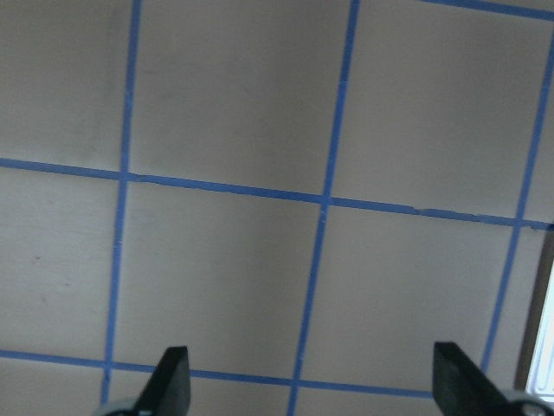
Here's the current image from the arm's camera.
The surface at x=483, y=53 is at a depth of 18 in.
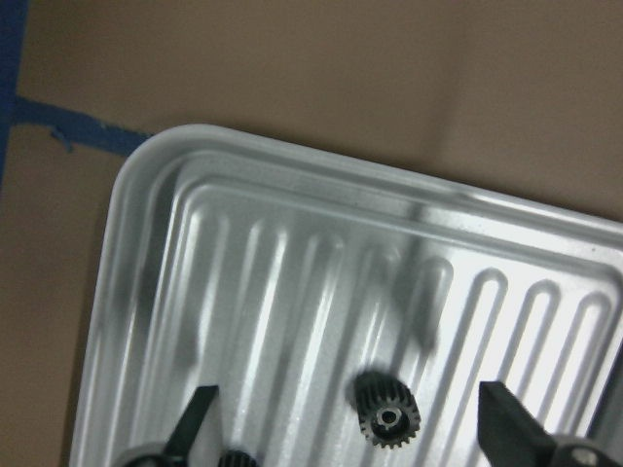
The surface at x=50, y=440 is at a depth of 6 in.
